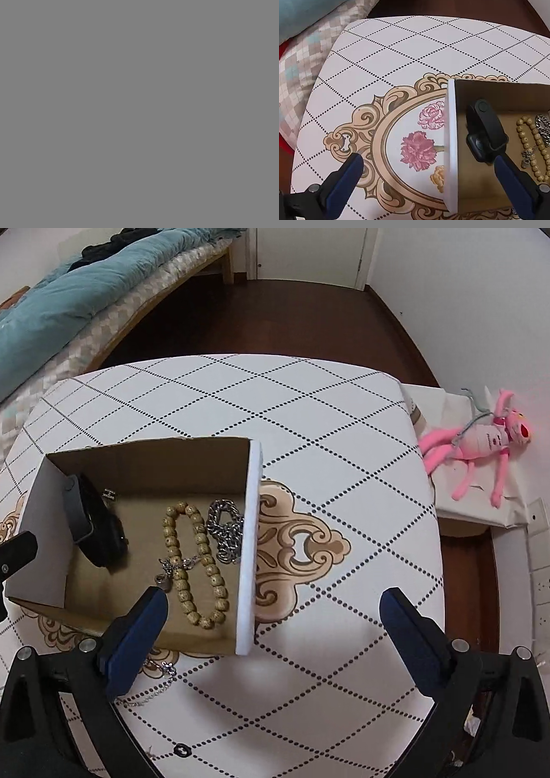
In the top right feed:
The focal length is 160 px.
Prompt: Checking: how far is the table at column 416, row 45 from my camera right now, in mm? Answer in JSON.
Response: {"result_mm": 254}

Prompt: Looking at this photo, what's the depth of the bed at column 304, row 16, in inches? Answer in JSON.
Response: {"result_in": 9.2}

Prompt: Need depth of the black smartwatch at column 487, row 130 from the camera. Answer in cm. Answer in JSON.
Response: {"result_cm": 13.7}

